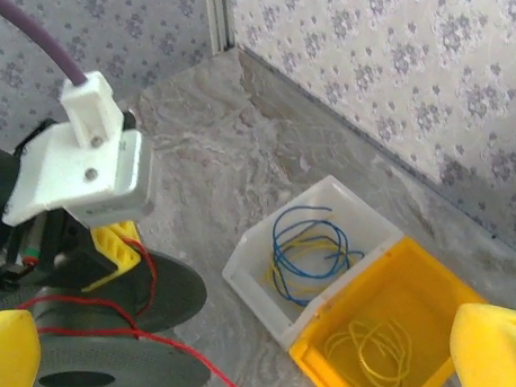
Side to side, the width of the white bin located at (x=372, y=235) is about 11.7 cm.
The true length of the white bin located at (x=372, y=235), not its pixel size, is 18.5 cm.
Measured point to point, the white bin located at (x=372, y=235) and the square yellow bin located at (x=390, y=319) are 9.9 cm apart.
